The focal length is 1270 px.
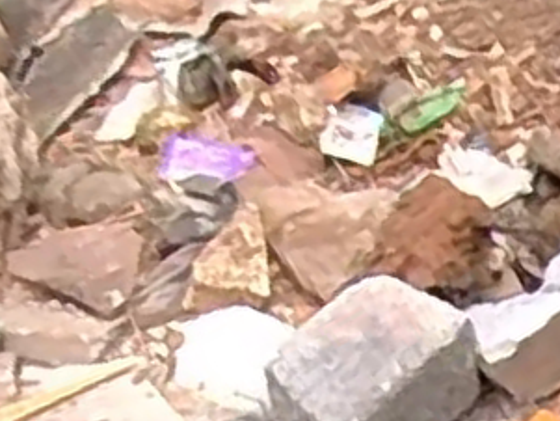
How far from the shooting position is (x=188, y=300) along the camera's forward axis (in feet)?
3.564

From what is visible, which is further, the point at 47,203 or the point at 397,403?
the point at 47,203

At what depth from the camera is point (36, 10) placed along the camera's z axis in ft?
5.275

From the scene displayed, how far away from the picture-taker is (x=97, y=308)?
1086 millimetres

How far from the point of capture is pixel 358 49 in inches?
54.16

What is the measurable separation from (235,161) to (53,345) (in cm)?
28.8

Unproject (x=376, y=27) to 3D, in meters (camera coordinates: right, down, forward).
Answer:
(0.107, -0.203, 1.406)

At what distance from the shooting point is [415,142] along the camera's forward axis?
1170 mm

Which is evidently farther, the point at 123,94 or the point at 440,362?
the point at 123,94

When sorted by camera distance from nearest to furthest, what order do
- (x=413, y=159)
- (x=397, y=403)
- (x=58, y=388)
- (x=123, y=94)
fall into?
(x=397, y=403)
(x=58, y=388)
(x=413, y=159)
(x=123, y=94)

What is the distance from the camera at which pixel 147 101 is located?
4.685 feet

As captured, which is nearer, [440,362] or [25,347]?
[440,362]

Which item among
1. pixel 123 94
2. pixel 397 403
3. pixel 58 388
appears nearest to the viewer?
pixel 397 403

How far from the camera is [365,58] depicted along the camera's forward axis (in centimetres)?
136.1

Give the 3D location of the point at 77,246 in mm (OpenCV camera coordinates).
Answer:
(-175, 31, 1142)

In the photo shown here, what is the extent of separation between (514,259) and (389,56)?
0.370 metres

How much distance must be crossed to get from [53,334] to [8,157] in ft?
0.513

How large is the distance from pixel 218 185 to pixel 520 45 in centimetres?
32.2

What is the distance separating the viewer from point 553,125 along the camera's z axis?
3.700 feet

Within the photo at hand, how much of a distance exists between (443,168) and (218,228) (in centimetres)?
21.1

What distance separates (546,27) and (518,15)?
4.5 centimetres

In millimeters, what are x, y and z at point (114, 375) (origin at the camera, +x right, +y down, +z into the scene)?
(-129, 130, 1032)

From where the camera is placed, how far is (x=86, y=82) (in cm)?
150.7
